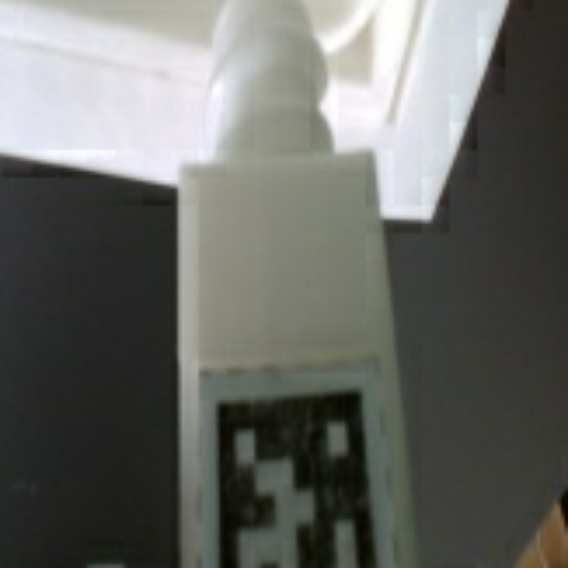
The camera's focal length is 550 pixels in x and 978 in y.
[request] Find the distance between pixel 562,458 and the camera. (Unit: centimeters)
[reply] 28.9 centimeters.
[request] Along the viewing direction, how far away is pixel 531,392? (Unit: centimeters)
[reply] 26.1 centimeters.
[request] What depth does the camera see pixel 416,392 at? (Unit: centimeters)
[reply] 25.2 centimeters.
[request] distance camera pixel 60,545
(Unit: centimeters)
[reply] 27.8 centimeters.
[request] Which is the more distant of pixel 54,503 and pixel 67,378?
[reply] Pixel 54,503.
